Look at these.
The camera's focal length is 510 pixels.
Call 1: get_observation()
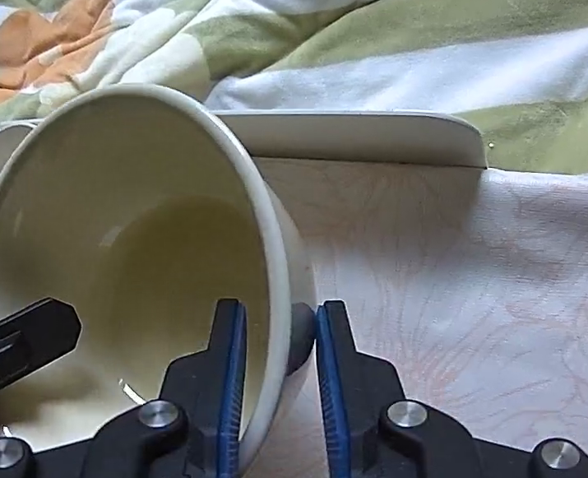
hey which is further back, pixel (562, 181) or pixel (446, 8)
Pixel (446, 8)
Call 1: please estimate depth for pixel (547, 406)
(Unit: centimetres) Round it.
15 cm
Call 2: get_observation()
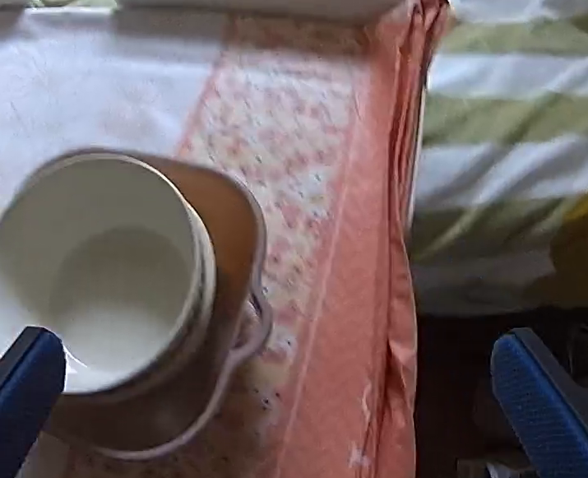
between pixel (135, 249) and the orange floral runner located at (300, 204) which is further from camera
The orange floral runner located at (300, 204)
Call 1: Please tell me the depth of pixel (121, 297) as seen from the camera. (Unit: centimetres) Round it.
17 cm
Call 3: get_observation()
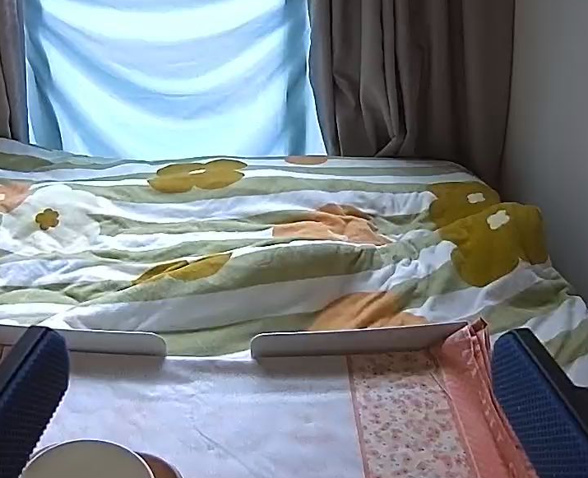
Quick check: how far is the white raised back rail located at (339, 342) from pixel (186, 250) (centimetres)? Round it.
59 cm
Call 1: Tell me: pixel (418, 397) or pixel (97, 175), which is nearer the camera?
Pixel (97, 175)
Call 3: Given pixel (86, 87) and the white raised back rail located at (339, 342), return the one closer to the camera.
The white raised back rail located at (339, 342)
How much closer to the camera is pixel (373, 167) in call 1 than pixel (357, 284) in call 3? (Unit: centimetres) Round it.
81 cm
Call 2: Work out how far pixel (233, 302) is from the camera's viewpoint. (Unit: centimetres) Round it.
21 cm
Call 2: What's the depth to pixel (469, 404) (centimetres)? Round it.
86 cm
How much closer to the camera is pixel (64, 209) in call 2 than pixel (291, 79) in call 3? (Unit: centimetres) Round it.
143 cm
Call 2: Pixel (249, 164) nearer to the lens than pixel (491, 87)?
Yes
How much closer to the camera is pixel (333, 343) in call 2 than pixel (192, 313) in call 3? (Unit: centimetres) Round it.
63 cm
